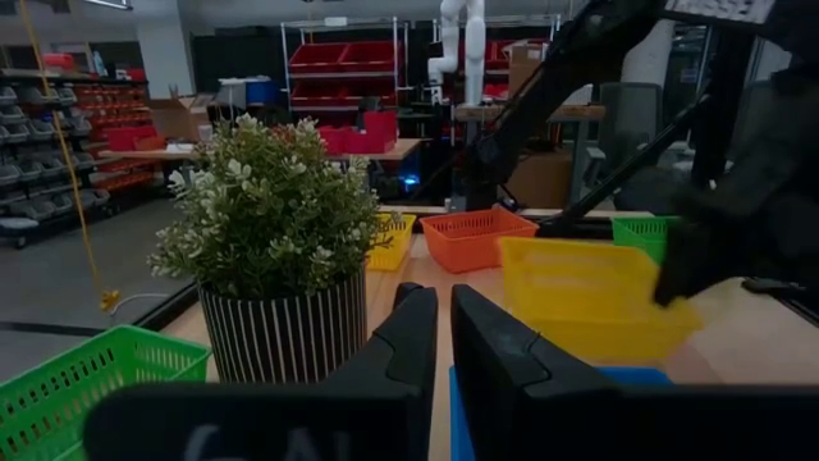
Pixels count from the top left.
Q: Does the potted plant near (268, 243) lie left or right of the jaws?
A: left
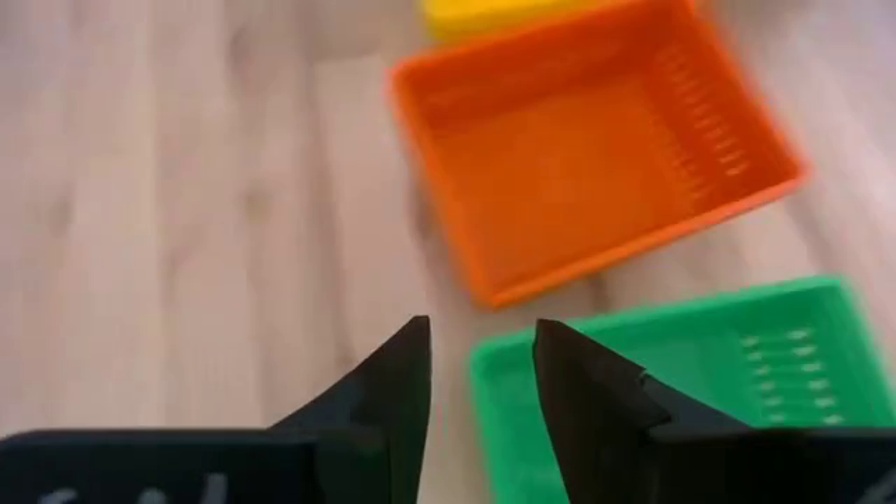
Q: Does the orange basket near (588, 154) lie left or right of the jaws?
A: right
